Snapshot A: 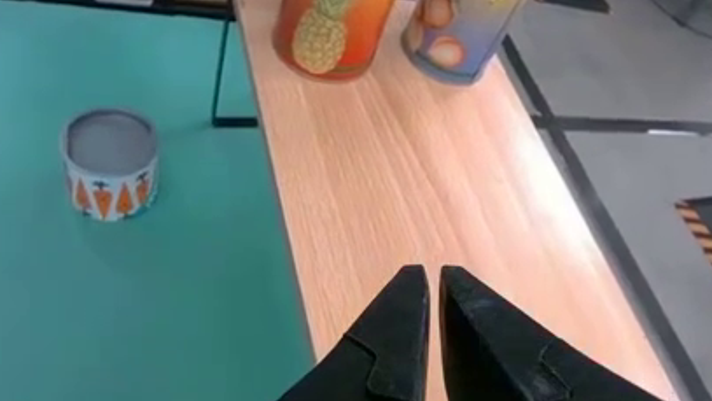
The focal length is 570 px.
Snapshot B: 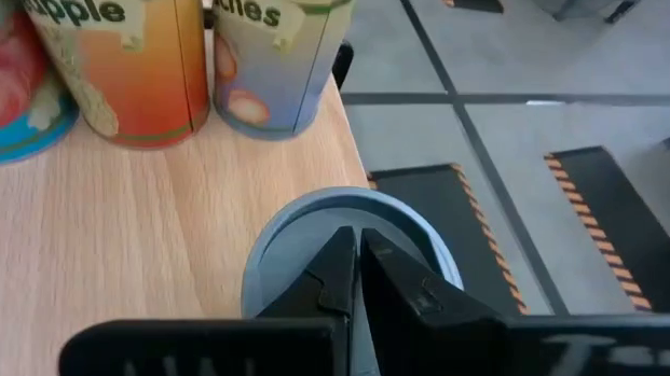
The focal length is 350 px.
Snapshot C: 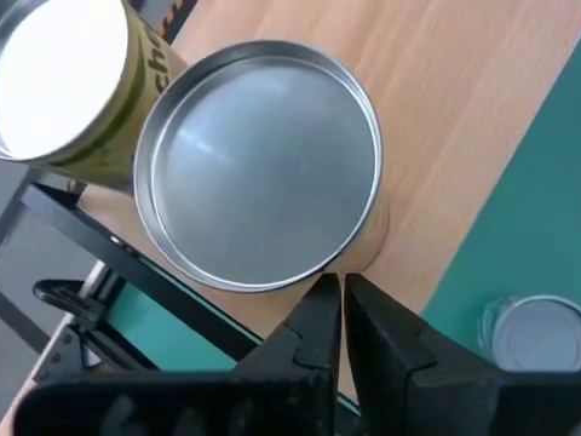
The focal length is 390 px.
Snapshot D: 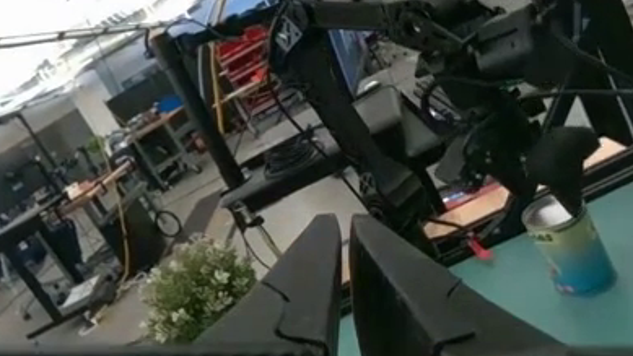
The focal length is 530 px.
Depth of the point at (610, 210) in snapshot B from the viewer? Approximately 169.4 cm.
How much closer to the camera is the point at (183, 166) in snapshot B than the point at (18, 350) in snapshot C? 121.4 cm.
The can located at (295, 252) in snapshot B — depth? Approximately 12.0 cm.
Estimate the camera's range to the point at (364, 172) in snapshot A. Approximately 33.5 cm.
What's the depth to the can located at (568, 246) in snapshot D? Approximately 58.2 cm.
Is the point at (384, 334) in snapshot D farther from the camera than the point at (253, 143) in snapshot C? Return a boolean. False
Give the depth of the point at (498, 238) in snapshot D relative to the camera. Approximately 77.7 cm.
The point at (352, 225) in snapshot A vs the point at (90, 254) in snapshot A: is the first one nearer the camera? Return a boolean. True
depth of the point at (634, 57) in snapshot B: Approximately 248.6 cm.
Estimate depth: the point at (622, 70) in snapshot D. Approximately 69.9 cm.
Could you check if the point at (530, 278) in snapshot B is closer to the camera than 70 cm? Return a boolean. False
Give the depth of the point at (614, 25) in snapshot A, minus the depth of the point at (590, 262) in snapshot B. 105.4 cm.
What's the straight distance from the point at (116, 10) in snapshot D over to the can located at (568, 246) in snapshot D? Approximately 510.1 cm.
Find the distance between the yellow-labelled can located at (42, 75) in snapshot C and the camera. Approximately 12.7 cm.
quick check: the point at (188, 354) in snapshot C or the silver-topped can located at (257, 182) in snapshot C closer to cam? The silver-topped can located at (257, 182) in snapshot C.
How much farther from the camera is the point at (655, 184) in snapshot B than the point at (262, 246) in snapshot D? 55.5 cm.
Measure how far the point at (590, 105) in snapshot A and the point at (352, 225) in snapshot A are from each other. Approximately 208.1 cm.
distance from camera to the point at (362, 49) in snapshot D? Approximately 136.3 cm.
